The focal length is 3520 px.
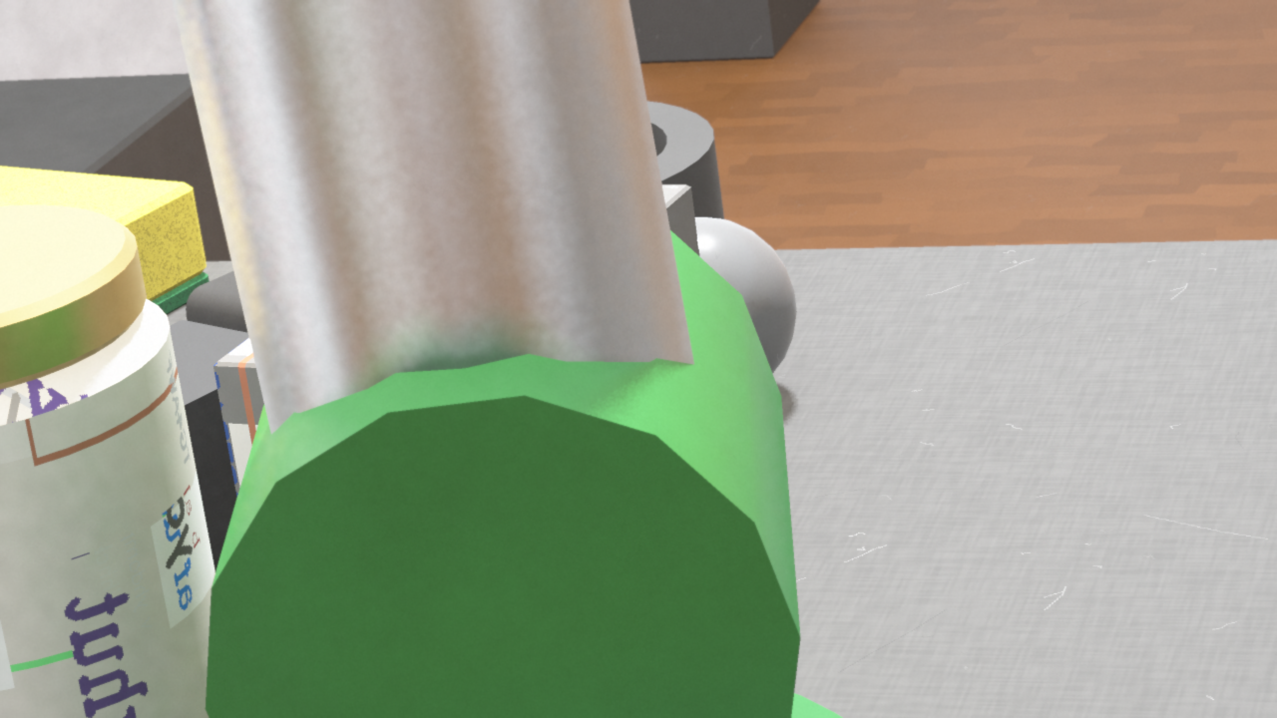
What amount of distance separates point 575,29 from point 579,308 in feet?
0.153

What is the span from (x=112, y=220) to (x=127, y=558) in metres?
0.071

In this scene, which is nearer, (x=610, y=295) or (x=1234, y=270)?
(x=610, y=295)

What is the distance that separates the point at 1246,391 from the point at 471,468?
37.0cm

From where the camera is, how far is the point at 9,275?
2.260ft

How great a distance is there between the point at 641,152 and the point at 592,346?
35 millimetres

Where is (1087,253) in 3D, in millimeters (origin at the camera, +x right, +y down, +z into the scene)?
(128, -30, 1003)

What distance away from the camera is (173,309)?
3.460ft

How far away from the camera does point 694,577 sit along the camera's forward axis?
579 mm

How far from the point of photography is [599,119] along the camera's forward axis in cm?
58.3

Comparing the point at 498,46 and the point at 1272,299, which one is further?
the point at 1272,299

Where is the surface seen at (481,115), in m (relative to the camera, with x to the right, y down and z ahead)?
(-0.025, -0.039, 0.570)

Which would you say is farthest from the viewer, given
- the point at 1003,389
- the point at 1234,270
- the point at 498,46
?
the point at 1234,270

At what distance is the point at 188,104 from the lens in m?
2.524

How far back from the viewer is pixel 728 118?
3.656m

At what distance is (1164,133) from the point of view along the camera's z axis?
3.431 metres

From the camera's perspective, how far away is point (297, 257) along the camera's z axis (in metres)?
0.585

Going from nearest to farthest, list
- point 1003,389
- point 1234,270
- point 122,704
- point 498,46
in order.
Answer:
point 498,46 < point 122,704 < point 1003,389 < point 1234,270

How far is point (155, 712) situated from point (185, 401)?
0.163 metres

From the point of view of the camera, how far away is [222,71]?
0.578 metres

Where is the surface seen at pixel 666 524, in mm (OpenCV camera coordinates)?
(5, 27, 576)

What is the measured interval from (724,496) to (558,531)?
0.028 meters

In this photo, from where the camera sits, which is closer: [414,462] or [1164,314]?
[414,462]
